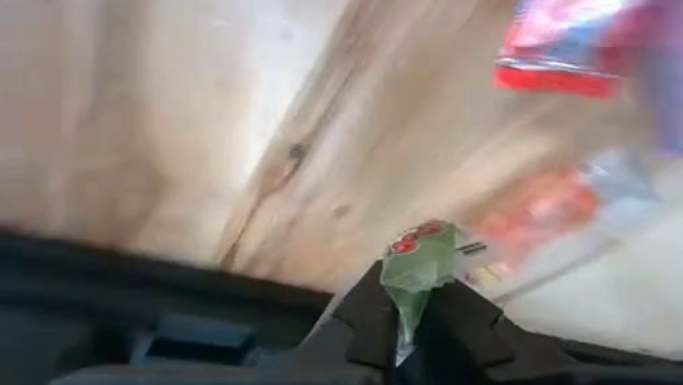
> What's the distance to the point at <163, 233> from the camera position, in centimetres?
Somewhere near 15.5 cm.
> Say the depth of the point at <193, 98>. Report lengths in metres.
It's 0.108 m away.
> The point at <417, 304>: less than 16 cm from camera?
yes
